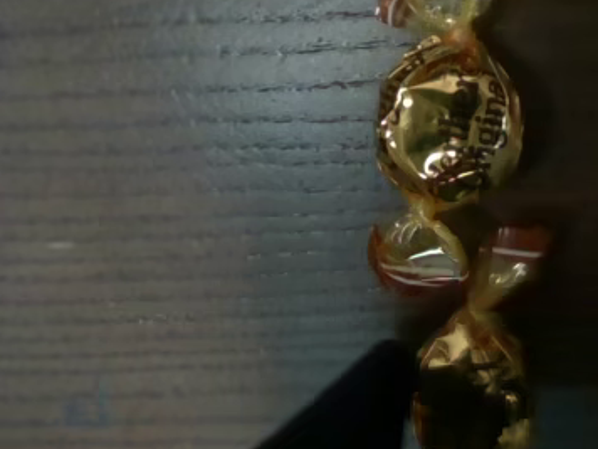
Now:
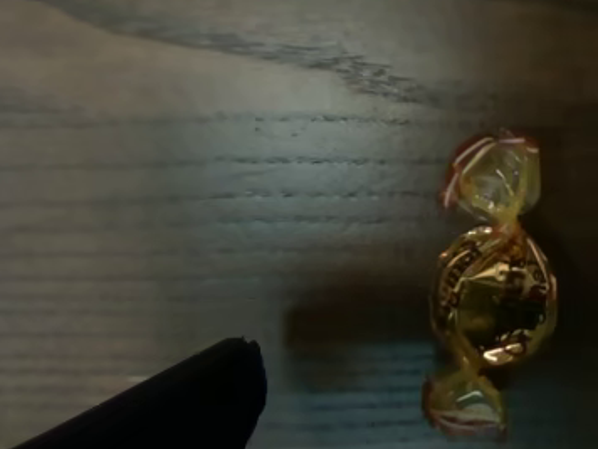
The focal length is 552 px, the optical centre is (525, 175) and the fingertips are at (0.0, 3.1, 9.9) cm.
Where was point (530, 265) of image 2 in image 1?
[485, 75]
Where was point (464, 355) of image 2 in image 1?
[413, 194]
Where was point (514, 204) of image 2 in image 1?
[467, 8]
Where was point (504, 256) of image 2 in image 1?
[454, 65]
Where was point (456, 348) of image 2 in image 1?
[403, 187]
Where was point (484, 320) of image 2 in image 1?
[429, 137]
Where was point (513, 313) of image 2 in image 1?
[465, 130]
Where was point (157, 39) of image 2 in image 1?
out of view
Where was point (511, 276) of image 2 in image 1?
[461, 87]
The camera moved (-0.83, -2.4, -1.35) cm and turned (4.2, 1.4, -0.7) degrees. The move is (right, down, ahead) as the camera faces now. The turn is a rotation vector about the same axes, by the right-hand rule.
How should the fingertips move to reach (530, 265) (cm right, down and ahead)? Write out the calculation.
Same point in image 1: (485, 75)
Lens distortion: small
Corrected for the turn = (485, 75) rotated by (-4.2, -1.4, 0.7) degrees = (473, 116)
Disparity in y = 116 − 265 = -149 px
Pixels from centre = 116 − 175 = -59 px
Depth = (focal length × move down − pixels from centre × move ahead) / disparity = (552 × (-2.4) − (-59) × (-1.35)) / (-149) = (-1324.8 − 79.65) / (-149) = -1404.45 / (-149) = 9.4 cm
Right of the camera = (x − centre x) × depth / focal length = (530 − 525) × 9.4 / 552 = 0.1 cm
Down from the camera = (y − centre y) × depth / focal length = (265 − 175) × 9.4 / 552 = 1.5 cm
From the fingertips = (right, down, depth) − fingertips = (0.1, 1.5, 9.4) − (0.0, 3.1, 9.9) = (0.1, -1.6, -0.5) cm
Between the fingers? maybe
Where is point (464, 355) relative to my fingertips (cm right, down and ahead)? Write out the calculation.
Same point in image 1: (413, 194)
Lens distortion: small
Corrected for the turn = (413, 194) rotated by (-4.2, -1.4, 0.7) degrees = (398, 233)
Disparity in y = 233 − 355 = -122 px
Pixels from centre = 233 − 175 = 58 px
Depth = (focal length × move down − pixels from centre × move ahead) / disparity = (552 × (-2.4) − 58 × (-1.35)) / (-122) = (-1324.8 − (-78.3)) / (-122) = -1246.5 / (-122) = 10.2 cm
Right of the camera = (x − centre x) × depth / focal length = (464 − 525) × 10.2 / 552 = -1.1 cm
Down from the camera = (y − centre y) × depth / focal length = (355 − 175) × 10.2 / 552 = 3.3 cm
From the fingertips = (right, down, depth) − fingertips = (-1.1, 3.3, 10.2) − (0.0, 3.1, 9.9) = (-1.1, 0.2, 0.3) cm
Between the fingers? yes
